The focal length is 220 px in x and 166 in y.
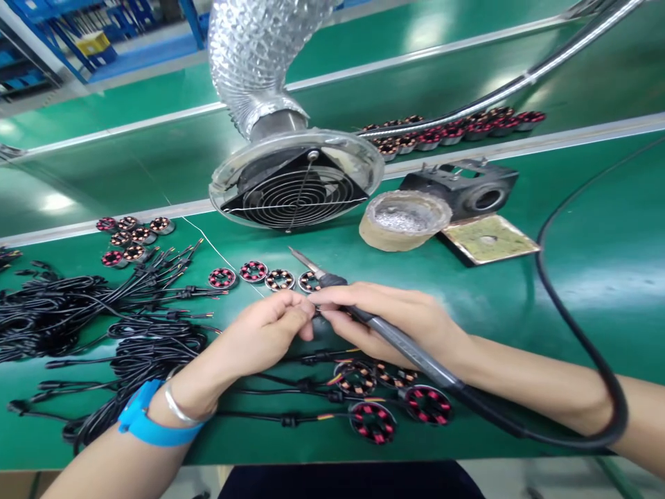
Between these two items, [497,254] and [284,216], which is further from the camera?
[497,254]

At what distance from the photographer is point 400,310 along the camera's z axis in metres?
0.171

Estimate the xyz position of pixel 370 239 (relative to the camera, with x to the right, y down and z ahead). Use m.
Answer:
(0.044, -0.016, 0.304)

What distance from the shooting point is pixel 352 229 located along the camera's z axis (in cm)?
33.0

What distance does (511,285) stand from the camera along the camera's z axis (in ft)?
0.974

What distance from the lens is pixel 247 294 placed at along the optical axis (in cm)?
26.6

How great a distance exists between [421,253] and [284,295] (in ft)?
0.620

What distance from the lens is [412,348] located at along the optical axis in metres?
0.165

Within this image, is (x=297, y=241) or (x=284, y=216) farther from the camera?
(x=297, y=241)

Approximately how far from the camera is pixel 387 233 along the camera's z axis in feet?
0.890

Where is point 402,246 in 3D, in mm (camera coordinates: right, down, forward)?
(78, -4, 300)

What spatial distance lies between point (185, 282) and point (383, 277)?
0.261m

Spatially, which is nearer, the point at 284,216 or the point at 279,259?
the point at 284,216

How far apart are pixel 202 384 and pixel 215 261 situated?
19.2 centimetres

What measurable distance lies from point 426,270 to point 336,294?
16.4 centimetres

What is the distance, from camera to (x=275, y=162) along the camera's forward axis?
0.631ft

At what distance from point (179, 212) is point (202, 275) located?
164 mm

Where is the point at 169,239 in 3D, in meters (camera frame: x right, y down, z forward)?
(-0.267, -0.023, 0.311)

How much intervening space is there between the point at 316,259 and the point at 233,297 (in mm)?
128

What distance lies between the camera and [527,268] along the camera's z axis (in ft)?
1.027

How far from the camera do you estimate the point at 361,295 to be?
0.174 m
